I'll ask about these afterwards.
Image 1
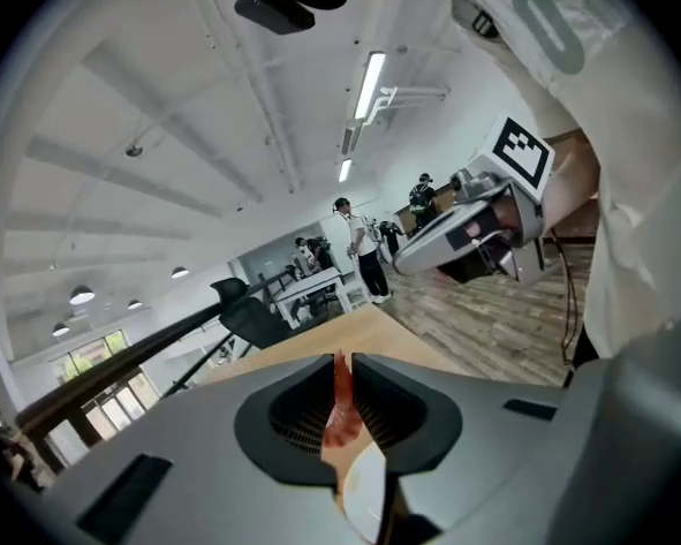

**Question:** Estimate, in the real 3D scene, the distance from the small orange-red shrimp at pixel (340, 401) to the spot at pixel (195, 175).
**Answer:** around 4.67 m

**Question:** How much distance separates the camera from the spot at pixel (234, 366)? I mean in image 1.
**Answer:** around 0.62 m

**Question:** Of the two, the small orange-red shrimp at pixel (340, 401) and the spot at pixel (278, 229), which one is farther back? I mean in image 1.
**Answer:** the spot at pixel (278, 229)

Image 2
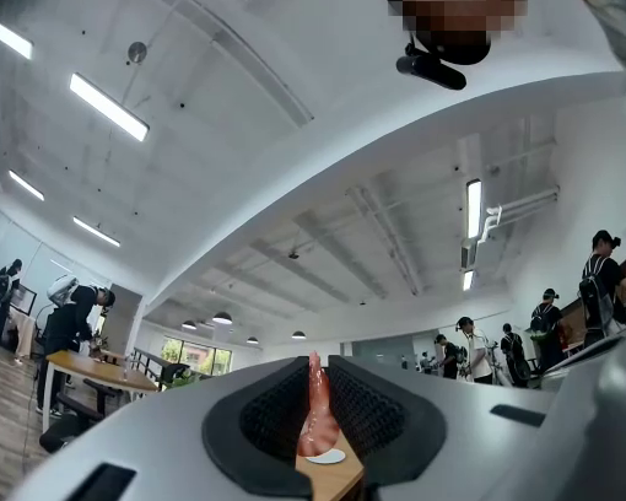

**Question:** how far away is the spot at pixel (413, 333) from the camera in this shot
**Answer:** around 5.13 m

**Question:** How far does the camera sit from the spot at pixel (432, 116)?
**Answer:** around 0.77 m

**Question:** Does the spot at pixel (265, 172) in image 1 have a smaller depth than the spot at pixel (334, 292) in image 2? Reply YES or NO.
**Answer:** YES

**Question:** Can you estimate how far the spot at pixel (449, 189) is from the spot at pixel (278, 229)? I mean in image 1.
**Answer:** around 4.98 m

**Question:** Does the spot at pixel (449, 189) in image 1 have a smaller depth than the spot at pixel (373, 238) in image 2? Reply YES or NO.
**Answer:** YES

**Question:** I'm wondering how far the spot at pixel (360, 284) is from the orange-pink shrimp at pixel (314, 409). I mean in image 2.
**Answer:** around 6.01 m

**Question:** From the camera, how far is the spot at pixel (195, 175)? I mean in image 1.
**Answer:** around 2.80 m

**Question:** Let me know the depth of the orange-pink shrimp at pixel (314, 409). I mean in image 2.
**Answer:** around 0.09 m

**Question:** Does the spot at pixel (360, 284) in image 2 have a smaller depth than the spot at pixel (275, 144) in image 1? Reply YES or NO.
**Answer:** NO

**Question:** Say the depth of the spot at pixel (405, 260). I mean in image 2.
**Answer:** around 4.04 m

